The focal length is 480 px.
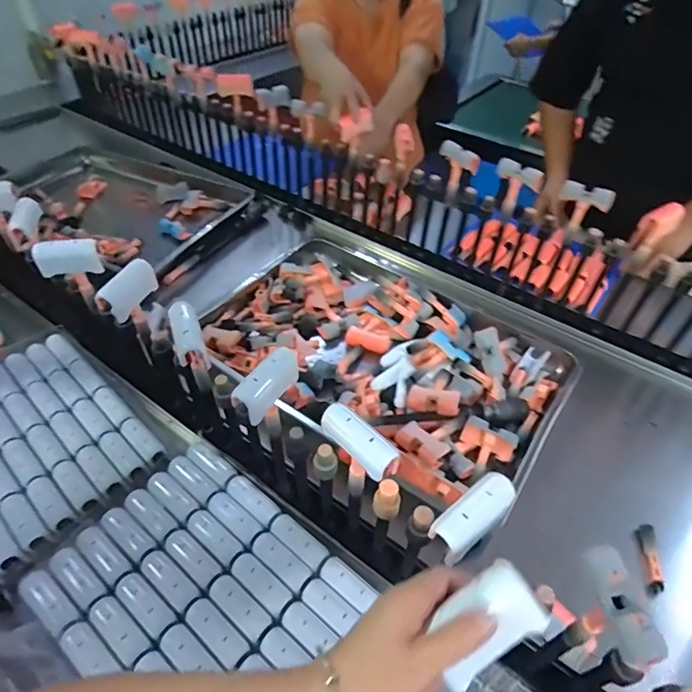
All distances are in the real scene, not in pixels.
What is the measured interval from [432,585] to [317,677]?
0.09m

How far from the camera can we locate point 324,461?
0.49m

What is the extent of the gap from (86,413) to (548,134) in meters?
1.18

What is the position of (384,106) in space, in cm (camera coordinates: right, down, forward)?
(8.8, -55.3, 109.6)

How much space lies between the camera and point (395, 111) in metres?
1.11

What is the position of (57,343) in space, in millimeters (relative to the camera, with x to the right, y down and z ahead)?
(-468, -3, 770)

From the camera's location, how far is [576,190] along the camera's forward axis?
77.4 cm

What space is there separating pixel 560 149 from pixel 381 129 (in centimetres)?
45.0

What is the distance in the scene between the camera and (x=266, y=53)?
1.86 metres

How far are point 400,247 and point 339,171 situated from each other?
0.22 m

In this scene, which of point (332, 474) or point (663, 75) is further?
point (663, 75)

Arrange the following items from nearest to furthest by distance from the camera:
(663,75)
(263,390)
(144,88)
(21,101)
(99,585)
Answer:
(263,390)
(99,585)
(663,75)
(144,88)
(21,101)

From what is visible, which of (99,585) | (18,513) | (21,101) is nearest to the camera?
(99,585)

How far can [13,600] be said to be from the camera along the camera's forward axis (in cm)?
54.6

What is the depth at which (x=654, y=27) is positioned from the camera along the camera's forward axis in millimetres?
905

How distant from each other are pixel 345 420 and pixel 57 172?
1.18 metres

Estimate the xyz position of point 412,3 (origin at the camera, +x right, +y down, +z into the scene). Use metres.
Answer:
(0.160, -0.823, 1.140)

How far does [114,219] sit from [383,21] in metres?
0.89

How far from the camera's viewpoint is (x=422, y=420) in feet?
2.35

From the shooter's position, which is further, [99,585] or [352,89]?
[352,89]

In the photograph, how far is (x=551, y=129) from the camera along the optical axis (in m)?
1.16

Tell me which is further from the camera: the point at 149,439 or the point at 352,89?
the point at 352,89

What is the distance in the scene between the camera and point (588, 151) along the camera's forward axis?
3.440 ft
